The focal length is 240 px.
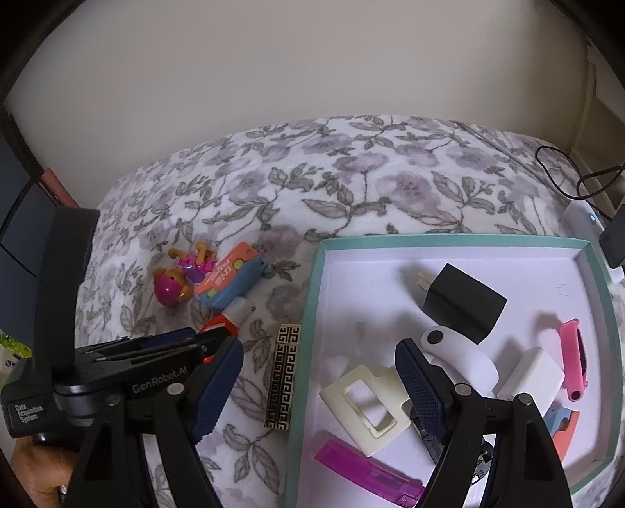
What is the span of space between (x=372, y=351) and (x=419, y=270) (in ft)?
0.246

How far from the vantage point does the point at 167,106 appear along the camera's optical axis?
1.255ft

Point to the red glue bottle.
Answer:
(234, 313)

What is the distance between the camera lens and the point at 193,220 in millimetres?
290

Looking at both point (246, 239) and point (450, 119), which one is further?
point (450, 119)

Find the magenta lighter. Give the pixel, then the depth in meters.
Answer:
(363, 473), 0.111 meters

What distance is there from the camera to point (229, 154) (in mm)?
374

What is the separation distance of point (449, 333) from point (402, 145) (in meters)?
0.266

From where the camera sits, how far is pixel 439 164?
243 mm

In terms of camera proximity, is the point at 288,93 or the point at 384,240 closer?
the point at 384,240

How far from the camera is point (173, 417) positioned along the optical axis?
0.181 feet

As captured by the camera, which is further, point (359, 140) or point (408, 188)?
point (359, 140)

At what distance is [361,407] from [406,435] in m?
0.038

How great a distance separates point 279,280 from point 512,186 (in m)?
0.294

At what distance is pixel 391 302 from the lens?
0.576ft

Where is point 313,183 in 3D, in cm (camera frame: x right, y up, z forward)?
(-0.5, 10.7, 26.8)

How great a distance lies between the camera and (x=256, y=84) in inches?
13.27

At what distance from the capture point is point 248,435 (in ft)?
0.484

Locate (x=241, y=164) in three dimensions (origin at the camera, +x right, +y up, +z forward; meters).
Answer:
(-0.120, 0.175, 0.338)
